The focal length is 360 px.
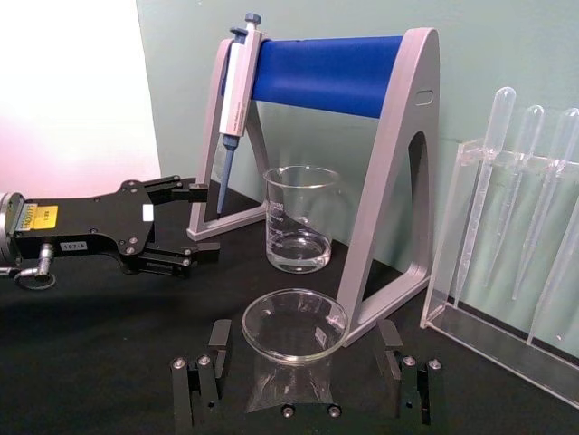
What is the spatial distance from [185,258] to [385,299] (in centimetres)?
21.6

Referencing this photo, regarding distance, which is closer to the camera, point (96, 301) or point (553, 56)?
point (553, 56)

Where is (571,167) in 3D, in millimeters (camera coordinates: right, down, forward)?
(202, -36, 250)

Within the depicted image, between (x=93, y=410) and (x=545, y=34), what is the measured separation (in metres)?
0.460

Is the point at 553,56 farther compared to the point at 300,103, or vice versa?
the point at 300,103

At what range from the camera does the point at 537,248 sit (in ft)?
1.068

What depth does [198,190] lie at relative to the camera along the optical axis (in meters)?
0.339

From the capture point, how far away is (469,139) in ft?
1.156

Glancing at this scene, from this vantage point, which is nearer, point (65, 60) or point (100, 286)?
point (100, 286)

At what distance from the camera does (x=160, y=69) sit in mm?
844

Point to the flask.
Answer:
[291,370]

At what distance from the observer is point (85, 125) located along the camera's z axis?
86.7cm

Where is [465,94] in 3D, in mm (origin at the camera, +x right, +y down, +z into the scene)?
(172, -119, 342)

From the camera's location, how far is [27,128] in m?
0.798

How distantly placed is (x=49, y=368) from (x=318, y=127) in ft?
1.351

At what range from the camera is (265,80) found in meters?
0.407

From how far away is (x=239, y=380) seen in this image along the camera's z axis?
11.62 inches

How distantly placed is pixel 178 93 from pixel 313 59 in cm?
54.0

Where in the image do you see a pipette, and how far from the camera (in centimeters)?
[237, 83], 41.1 centimeters
